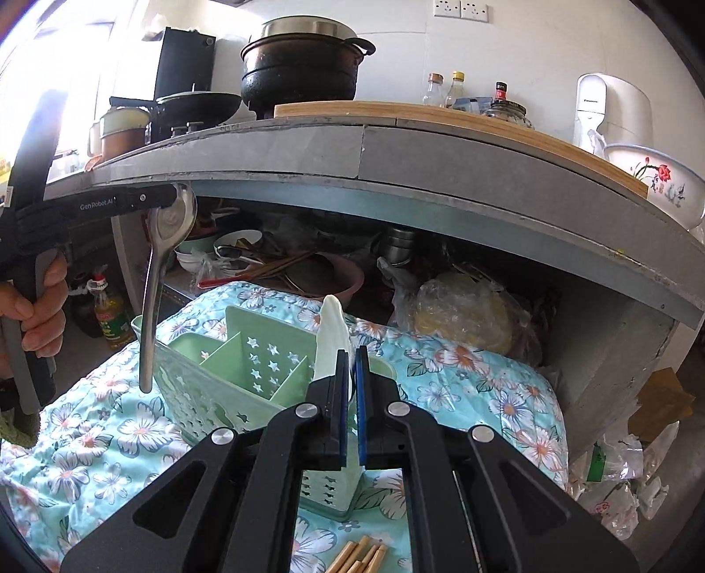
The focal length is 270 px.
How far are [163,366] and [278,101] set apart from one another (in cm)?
53.3

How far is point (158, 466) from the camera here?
0.171 metres

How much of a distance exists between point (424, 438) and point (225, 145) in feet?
1.281

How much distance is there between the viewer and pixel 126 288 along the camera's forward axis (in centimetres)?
88.9

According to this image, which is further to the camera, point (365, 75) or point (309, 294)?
point (365, 75)

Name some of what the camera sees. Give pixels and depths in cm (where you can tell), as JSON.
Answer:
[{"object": "green divided utensil holder", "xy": [247, 366], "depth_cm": 20.8}, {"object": "spoon handle", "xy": [149, 308]}, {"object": "counter", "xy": [396, 149], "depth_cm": 22.8}, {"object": "white ceramic spoon", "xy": [333, 334]}, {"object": "floral cloth", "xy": [484, 388], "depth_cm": 29.8}]

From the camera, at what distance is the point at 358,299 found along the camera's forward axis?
2.058ft

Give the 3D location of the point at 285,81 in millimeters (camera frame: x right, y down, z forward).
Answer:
(-126, -413, 405)

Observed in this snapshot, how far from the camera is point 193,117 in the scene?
0.599 meters

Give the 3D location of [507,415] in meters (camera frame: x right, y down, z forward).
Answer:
(0.188, 0.147, 0.258)

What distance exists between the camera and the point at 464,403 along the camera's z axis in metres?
0.278

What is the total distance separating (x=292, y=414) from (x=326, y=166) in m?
0.252

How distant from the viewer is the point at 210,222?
1.020 meters

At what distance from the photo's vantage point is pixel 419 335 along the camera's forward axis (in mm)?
392

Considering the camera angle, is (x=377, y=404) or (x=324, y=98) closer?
(x=377, y=404)

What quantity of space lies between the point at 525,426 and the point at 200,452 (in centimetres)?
32.6

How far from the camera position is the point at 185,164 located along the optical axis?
0.352 metres

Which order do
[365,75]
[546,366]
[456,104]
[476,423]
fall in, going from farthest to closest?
[365,75], [456,104], [546,366], [476,423]
